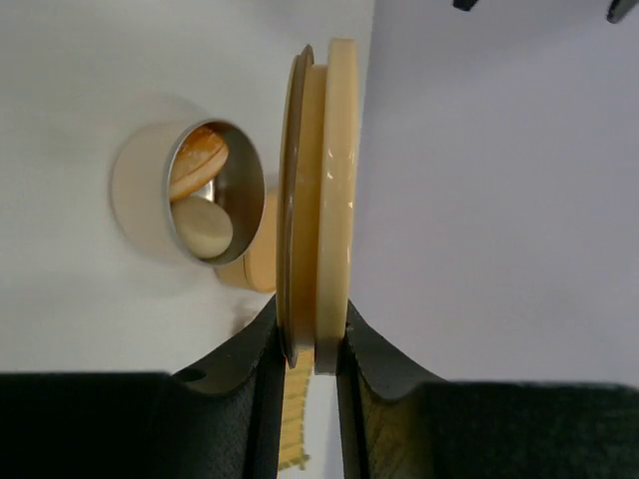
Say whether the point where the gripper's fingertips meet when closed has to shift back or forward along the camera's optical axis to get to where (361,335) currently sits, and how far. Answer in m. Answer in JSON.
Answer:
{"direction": "back", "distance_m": 0.051}

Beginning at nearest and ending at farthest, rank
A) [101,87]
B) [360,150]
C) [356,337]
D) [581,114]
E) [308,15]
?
[356,337], [101,87], [308,15], [581,114], [360,150]

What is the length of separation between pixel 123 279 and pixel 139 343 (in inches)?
2.27

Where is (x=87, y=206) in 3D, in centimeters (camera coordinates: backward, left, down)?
(-27.4, 16.4, -2.6)

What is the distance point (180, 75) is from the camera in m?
0.34

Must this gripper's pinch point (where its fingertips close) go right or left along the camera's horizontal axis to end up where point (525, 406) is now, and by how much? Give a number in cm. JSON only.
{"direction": "right", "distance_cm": 2.1}

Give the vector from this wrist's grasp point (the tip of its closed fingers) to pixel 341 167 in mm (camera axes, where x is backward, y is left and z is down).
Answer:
(60, -9, -37)

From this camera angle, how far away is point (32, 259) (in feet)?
0.80

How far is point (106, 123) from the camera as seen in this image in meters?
0.28

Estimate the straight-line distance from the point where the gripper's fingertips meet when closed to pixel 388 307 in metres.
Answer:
0.56

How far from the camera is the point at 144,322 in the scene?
326 millimetres

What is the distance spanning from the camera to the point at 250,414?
48 mm

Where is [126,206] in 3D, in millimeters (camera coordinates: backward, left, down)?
(-282, 140, -27)

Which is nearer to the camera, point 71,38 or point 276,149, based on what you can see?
point 71,38

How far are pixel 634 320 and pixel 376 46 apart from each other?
0.59 m

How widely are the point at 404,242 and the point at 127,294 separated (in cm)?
47.6

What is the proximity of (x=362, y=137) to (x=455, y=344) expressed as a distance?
0.39 meters

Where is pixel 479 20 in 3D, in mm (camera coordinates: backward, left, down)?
(-624, -259, -359)

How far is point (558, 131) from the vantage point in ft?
1.87

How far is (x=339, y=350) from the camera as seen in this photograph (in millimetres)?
89

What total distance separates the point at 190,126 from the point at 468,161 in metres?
0.49

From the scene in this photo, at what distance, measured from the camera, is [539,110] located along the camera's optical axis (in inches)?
22.95

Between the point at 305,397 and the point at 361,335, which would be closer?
the point at 361,335

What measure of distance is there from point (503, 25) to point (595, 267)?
395 mm

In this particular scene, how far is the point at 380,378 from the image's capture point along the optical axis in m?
0.07

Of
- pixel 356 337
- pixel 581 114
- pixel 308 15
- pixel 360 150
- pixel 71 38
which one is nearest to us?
pixel 356 337

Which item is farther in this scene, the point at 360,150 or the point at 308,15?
the point at 360,150
